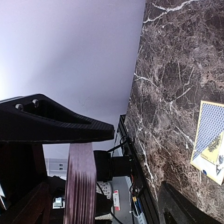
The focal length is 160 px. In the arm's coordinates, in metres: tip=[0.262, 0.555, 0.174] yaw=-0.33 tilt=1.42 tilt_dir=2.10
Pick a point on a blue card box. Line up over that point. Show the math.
Blue card box: at (217, 140)
Going straight down, the gripper lands at: (103, 193)
Gap right in the image ≈ -0.024 m, ignoring height (the point only appears right of the landing spot because of the viewpoint)
Gap up in the image ≈ 0.032 m
Image right, in the arm's axes = (cos(yaw), sin(yaw)) = (cos(-0.33), sin(-0.33)) = (0.946, -0.324)
Image up, in the arm's axes = (-sin(yaw), cos(yaw)) = (0.324, 0.946)
Move = gap right · image right + gap up · image up = -0.024 · (0.946, -0.324) + 0.032 · (0.324, 0.946) = (-0.012, 0.038) m
Target = tip + move = (0.262, 0.555) + (-0.012, 0.038) = (0.250, 0.593) m
Distance to move = √((-0.012)² + 0.038²) = 0.040 m
Lined up already (within 0.02 m)? 0.040 ≥ 0.02, so no
